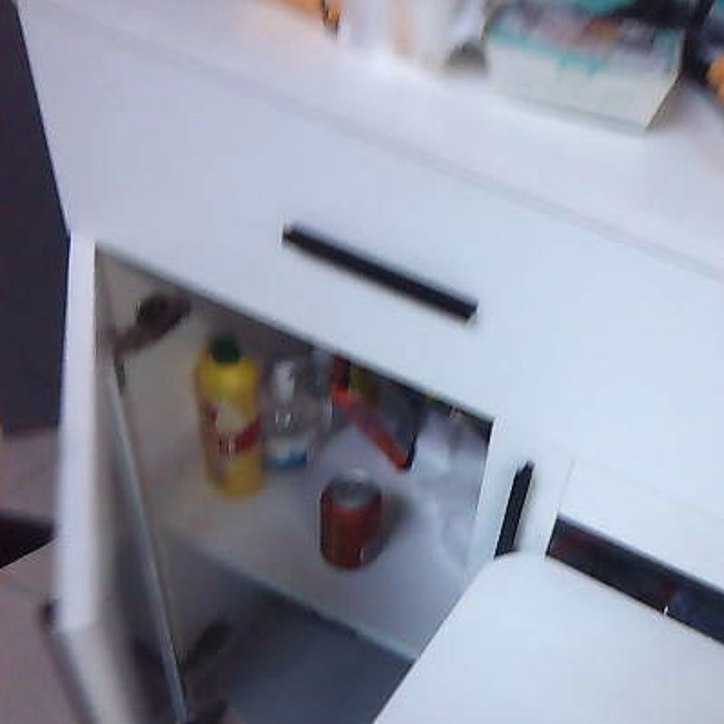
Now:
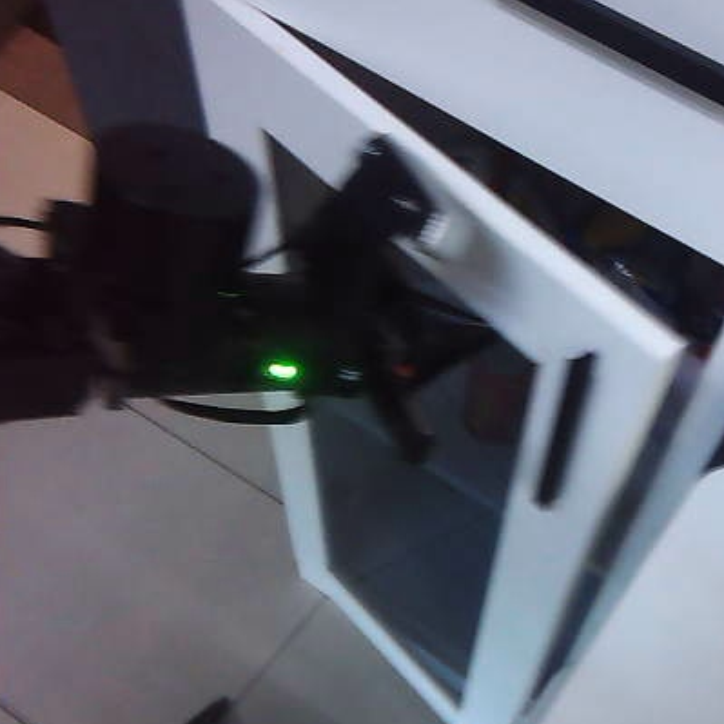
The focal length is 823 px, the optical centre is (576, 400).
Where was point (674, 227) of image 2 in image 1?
[440, 387]
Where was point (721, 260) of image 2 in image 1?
[475, 406]
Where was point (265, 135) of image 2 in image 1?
hidden
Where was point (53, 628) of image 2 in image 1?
out of view
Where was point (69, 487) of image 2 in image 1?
out of view
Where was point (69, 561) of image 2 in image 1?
out of view
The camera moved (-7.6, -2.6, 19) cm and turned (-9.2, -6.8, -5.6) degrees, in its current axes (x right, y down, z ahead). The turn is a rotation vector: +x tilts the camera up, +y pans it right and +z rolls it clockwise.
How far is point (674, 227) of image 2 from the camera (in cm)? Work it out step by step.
Match in image 1: (440, 387)
Lens distortion: small
Corrected for the turn = (440, 387) rotated by (9.2, 6.8, 5.6) degrees = (546, 246)
Parallax in x = 546 - 674 = -128 px
Pixels from centre = 546 - 576 = -30 px
Depth = (focal length * move right - pixels from centre * move ahead) / parallax = (823 * (-7.6) - (-30) * 19) / (-128) = (-6254.8 - (-570)) / (-128) = -5684.8 / (-128) = 44.4 cm
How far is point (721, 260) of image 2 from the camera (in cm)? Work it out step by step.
Match in image 1: (475, 406)
Lens distortion: small
Corrected for the turn = (475, 406) rotated by (9.2, 6.8, 5.6) degrees = (579, 268)
Parallax in x = 579 - 721 = -142 px
Pixels from centre = 579 - 576 = 3 px
Depth = (focal length * move right - pixels from centre * move ahead) / parallax = (823 * (-7.6) - 3 * 19) / (-142) = (-6254.8 - 57) / (-142) = -6311.8 / (-142) = 44.4 cm
